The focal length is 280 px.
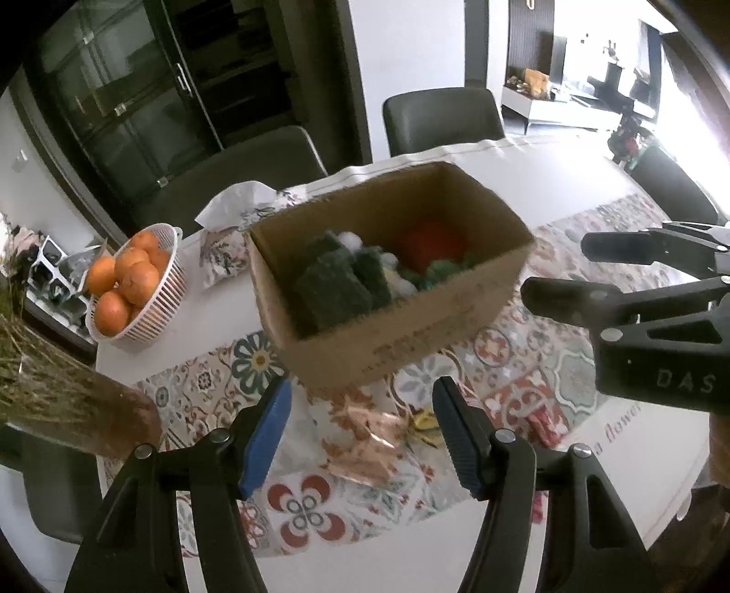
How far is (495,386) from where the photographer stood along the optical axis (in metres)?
0.29

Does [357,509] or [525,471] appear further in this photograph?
[357,509]

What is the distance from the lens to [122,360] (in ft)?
1.23

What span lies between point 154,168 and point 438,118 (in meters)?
1.35

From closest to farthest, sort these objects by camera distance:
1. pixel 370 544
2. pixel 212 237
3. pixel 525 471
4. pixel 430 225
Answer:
pixel 525 471 → pixel 370 544 → pixel 430 225 → pixel 212 237

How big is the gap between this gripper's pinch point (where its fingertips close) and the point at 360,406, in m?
0.19

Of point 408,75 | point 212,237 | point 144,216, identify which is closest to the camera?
point 212,237

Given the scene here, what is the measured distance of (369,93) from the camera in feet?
3.43

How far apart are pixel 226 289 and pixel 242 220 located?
4.44 inches

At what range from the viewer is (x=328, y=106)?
1.22 meters

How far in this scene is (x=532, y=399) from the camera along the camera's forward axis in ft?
0.91

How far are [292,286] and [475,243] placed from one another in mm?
222

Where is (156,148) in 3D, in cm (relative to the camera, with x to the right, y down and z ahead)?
(-100.5, -79.3, 92.6)

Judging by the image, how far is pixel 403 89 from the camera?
41.98 inches

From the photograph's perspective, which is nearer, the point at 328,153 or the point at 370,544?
the point at 370,544

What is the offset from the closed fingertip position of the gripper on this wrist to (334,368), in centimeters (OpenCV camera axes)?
(-2.3, 1.4, 10.1)

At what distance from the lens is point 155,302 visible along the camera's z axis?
348 mm

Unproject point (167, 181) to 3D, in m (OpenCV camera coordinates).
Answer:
(-1.023, -0.675, 1.100)

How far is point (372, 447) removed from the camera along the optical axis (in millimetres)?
248

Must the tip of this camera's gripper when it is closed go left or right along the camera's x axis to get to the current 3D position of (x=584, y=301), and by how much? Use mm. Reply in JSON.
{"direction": "right", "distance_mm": 81}

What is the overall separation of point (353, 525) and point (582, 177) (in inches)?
32.29

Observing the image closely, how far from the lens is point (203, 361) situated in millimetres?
356

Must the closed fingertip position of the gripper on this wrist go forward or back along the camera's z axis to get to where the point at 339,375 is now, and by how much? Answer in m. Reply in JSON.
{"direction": "forward", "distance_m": 0.119}

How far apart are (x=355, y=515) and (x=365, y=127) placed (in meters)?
1.50

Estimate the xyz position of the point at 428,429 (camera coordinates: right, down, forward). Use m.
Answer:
(0.067, 0.120, 0.258)

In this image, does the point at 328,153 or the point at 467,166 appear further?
the point at 328,153

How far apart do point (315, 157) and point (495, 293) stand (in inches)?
17.92
